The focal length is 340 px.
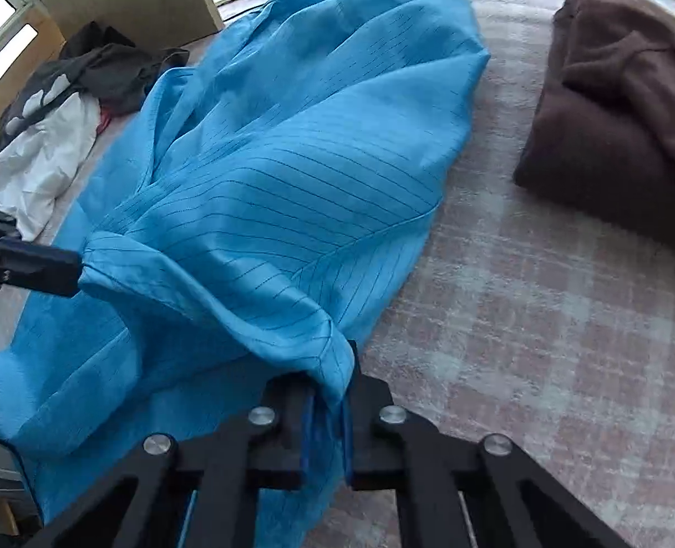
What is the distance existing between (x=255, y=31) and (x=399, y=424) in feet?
1.10

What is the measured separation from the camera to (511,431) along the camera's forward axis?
121mm

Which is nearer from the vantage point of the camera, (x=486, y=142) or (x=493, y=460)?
(x=493, y=460)

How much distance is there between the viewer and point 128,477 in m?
0.06

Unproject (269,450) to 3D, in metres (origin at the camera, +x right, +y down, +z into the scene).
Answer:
(-0.016, 0.042, 0.072)

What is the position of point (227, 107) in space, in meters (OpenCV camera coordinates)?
(-0.087, -0.132, 0.238)

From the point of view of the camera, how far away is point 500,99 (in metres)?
0.18

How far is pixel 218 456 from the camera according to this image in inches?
2.52

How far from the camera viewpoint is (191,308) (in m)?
0.10

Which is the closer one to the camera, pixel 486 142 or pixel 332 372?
pixel 332 372

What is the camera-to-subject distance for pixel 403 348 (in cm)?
15.4

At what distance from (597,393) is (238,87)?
1.013ft

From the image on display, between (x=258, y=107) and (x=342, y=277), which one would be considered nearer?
(x=342, y=277)

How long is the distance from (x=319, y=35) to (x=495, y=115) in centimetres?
14.4

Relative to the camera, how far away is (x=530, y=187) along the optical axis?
15.7 centimetres

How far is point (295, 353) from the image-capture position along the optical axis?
0.10m

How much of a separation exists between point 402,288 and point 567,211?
100 mm

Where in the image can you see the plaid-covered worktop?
(576,362)
